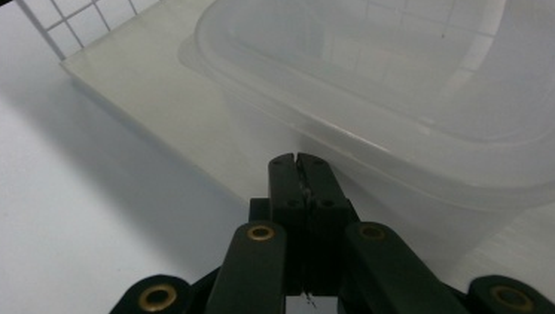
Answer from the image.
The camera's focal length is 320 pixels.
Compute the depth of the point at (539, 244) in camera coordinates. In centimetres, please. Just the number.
12.4
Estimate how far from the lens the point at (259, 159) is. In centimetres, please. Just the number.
15.8
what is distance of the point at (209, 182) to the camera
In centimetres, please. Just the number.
17.2
